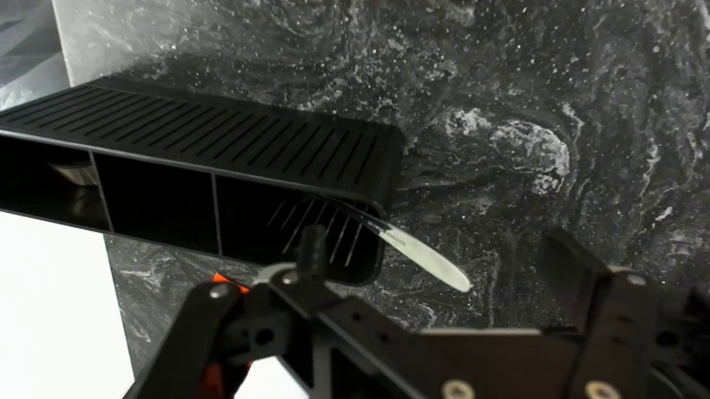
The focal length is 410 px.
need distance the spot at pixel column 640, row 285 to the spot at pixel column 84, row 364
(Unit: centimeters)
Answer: Somewhere around 71.8 centimeters.
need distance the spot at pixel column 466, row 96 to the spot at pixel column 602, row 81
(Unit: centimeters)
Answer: Somewhere around 8.2 centimeters.
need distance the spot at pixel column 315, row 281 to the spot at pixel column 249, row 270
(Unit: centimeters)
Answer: Somewhere around 32.0 centimeters.
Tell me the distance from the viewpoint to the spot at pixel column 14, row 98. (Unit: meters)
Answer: Looks like 0.629 meters.
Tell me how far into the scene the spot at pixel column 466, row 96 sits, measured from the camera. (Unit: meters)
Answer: Its depth is about 0.275 meters.
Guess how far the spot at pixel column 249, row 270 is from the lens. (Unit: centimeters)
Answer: Roughly 41.6 centimeters from the viewpoint.
